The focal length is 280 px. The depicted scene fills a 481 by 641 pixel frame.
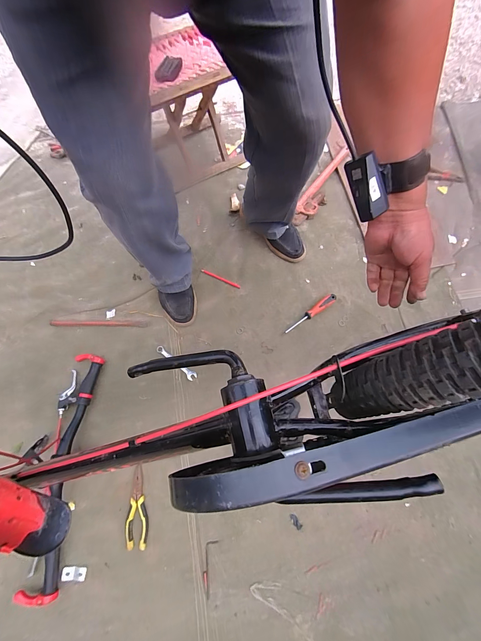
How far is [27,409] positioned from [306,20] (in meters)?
0.979

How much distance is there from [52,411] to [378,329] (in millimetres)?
938

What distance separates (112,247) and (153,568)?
891mm

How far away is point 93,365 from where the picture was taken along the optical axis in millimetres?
760

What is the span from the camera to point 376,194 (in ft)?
1.047

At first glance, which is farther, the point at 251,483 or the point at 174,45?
the point at 174,45

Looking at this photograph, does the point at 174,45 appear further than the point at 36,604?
Yes

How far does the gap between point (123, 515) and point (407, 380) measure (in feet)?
2.474

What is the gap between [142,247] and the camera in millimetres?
534

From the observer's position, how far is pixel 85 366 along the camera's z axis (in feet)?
2.578

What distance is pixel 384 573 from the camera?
24.78 inches

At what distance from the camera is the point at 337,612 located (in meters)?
0.609

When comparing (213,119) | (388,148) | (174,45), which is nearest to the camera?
(388,148)

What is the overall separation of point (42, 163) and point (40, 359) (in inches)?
30.43

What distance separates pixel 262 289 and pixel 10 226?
2.801 feet

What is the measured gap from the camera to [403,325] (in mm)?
824

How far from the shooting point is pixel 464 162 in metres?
1.024

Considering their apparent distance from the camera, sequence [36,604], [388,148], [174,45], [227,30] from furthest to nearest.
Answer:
[174,45]
[36,604]
[227,30]
[388,148]

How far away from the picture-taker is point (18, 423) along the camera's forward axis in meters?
0.715

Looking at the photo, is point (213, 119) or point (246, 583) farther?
point (213, 119)

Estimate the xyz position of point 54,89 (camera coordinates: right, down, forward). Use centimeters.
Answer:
(-22.7, -28.2, 33.6)

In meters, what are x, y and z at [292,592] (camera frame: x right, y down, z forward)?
(0.117, 0.611, 0.620)

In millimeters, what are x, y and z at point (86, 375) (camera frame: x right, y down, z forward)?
(-435, 155, 778)
